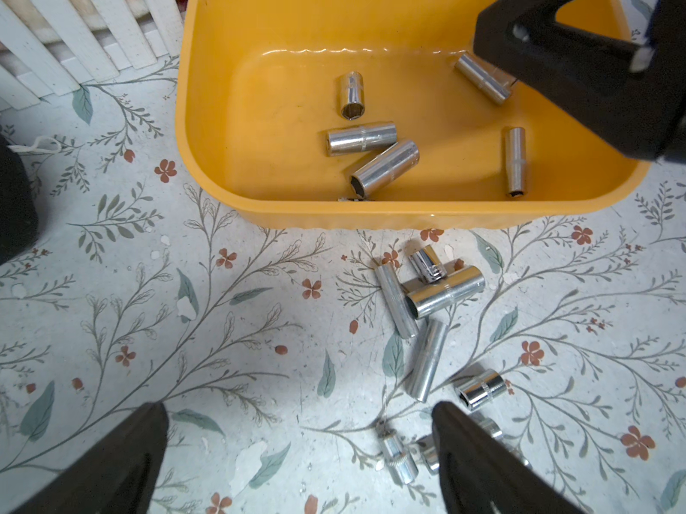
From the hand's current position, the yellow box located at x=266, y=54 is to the left.
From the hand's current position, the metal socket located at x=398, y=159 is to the right.
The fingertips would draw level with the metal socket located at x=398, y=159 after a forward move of 143 millimetres.
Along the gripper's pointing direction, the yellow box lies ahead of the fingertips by 209 millimetres.
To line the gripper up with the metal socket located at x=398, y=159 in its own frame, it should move 63 millimetres to the right and 53 millimetres up.
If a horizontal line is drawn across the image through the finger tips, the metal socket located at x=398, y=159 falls above it.
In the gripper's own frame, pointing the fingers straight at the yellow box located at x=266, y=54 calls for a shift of 32 millimetres to the left and 117 millimetres up.
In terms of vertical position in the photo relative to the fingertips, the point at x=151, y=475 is further down.
